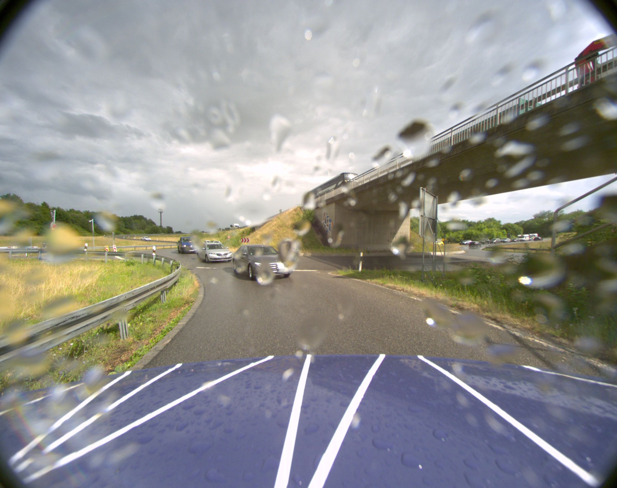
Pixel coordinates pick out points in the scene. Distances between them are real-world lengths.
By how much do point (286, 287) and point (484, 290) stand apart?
6.60 metres

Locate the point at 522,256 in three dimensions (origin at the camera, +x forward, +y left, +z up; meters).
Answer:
(7.57, -7.45, -0.34)

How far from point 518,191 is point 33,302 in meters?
26.7

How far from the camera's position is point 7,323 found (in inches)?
196

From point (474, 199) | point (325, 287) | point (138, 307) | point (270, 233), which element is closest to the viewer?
point (138, 307)

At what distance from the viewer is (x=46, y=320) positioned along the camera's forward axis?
527 centimetres

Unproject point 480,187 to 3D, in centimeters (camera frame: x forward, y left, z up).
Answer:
(1509, -1187, 407)

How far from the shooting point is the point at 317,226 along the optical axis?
28.9m

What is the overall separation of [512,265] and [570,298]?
3.98 metres

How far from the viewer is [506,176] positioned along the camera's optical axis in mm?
12145

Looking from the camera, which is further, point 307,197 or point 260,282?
point 307,197

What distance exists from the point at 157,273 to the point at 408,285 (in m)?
12.1

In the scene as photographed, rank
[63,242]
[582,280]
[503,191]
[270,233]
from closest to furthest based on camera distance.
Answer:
1. [582,280]
2. [503,191]
3. [270,233]
4. [63,242]

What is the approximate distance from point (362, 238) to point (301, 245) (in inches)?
307

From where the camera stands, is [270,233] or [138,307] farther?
[270,233]

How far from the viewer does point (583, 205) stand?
4514 mm

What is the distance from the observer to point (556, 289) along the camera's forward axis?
190 inches

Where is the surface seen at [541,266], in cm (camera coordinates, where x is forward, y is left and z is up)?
(561, -601, -52)

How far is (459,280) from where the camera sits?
29.2 feet

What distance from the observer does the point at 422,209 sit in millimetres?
7727

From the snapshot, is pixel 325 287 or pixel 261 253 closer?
pixel 325 287

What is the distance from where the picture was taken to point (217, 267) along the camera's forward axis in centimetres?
1433

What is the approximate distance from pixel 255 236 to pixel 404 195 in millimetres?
23494
